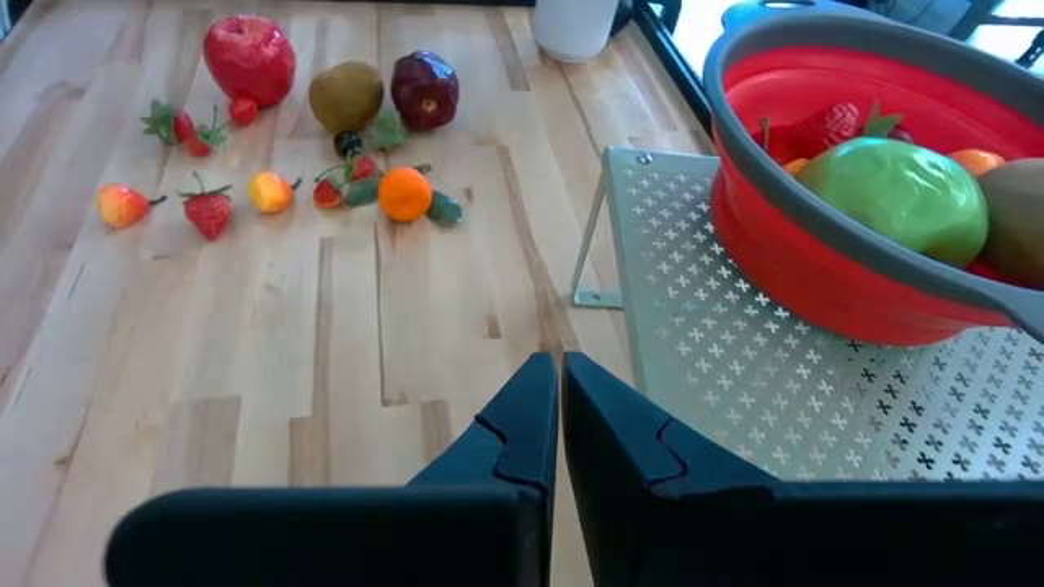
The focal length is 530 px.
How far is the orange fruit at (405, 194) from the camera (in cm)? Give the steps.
Actual size ≈ 4.2 cm
Edges: (405, 168), (405, 220)
Size in the image = 220 - 168 = 52 px
Distance = focal length * actual size / size in the image = 530 * 4.2 / 52 = 42.8 cm
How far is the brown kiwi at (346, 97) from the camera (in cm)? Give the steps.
Actual size ≈ 6.6 cm
Edges: (316, 113), (380, 81)
Size in the image = sqrt((380 - 316)^2 + (113 - 81)^2) = 72 px
Distance = focal length * actual size / size in the image = 530 * 6.6 / 72 = 48.6 cm
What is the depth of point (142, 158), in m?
0.457
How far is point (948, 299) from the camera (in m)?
0.174
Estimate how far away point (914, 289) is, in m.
0.179
